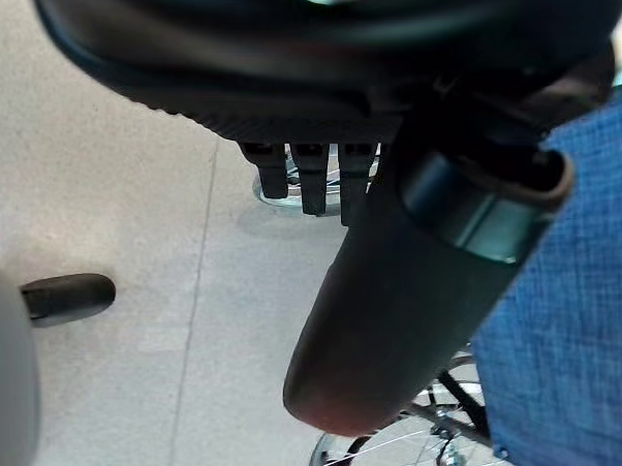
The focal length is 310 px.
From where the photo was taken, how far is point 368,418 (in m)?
0.075

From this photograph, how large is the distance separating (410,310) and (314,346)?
0.027 meters

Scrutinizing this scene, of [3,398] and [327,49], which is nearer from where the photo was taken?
[327,49]

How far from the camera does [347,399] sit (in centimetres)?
7.1

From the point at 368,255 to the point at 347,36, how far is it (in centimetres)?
3.3

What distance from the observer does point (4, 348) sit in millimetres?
205

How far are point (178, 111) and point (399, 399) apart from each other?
0.255 ft

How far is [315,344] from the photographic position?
72 millimetres

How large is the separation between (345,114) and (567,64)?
3.3 centimetres

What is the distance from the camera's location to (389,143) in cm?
7.0

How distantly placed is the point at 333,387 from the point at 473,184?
5.4 centimetres

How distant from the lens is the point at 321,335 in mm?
69

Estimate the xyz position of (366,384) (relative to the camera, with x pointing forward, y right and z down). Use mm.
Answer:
(67, 12, 34)

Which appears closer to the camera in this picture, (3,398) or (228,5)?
(228,5)

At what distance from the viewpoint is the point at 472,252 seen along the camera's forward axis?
47 millimetres

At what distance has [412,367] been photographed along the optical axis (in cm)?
6.0

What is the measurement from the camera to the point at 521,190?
4.4cm

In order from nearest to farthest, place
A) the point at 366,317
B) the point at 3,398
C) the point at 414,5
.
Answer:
the point at 414,5 → the point at 366,317 → the point at 3,398

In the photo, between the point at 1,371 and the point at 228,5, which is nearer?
the point at 228,5

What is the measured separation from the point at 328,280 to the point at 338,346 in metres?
0.014

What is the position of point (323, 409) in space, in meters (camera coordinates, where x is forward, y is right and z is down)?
(0.074, 0.003, 0.043)

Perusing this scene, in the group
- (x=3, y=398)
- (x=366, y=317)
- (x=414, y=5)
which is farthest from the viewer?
(x=3, y=398)

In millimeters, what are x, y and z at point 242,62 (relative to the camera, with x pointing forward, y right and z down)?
(46, -10, -24)
